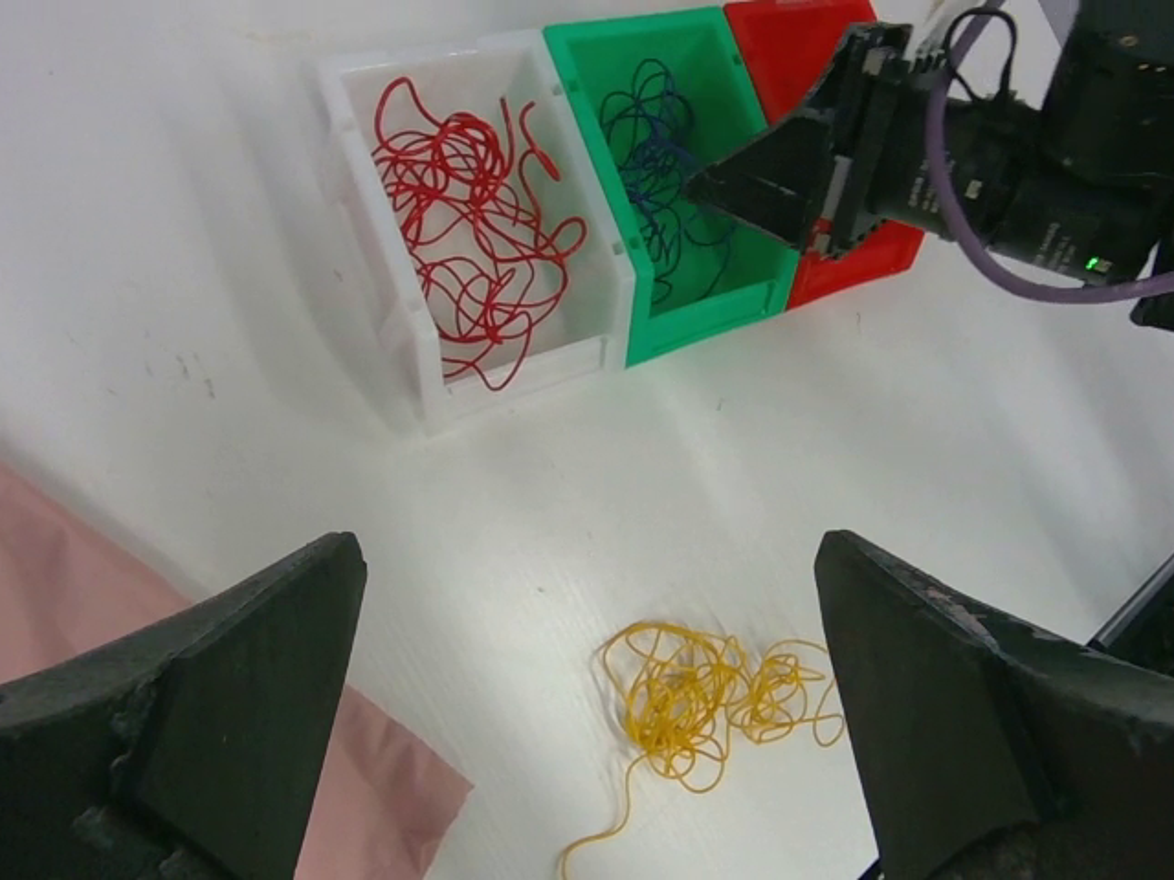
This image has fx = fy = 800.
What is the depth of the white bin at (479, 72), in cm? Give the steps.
Physical size: about 17.8 cm
Edges: (411, 49), (538, 389)
Size in pixels = sqrt((538 - 411)^2 + (389 - 49)^2) = 363 px
Distance = focal length * physical size / size in pixels = 800 * 17.8 / 363 = 39.2 cm
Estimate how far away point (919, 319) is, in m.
0.593
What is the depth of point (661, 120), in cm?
50.2
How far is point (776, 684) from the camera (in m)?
0.497
